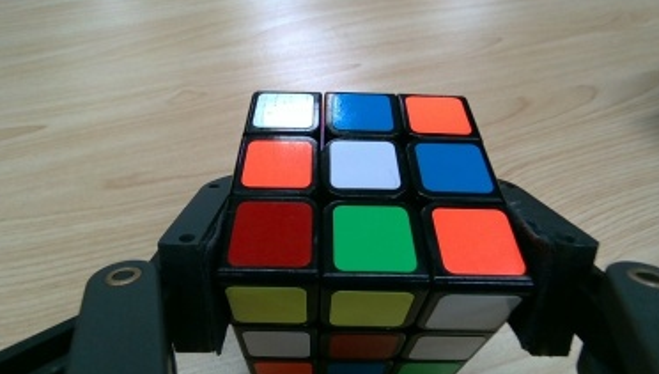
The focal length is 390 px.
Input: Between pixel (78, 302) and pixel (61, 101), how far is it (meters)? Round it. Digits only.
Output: 0.13
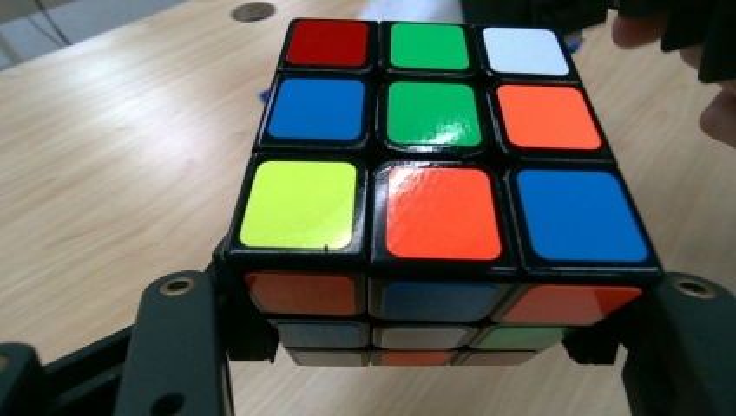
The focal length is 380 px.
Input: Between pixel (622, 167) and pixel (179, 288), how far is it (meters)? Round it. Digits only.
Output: 0.28
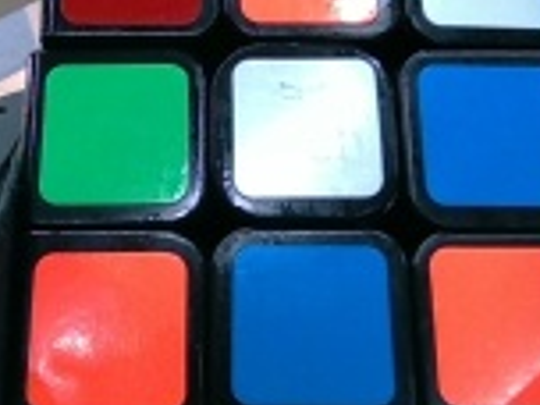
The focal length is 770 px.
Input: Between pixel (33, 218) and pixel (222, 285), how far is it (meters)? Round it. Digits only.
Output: 0.02
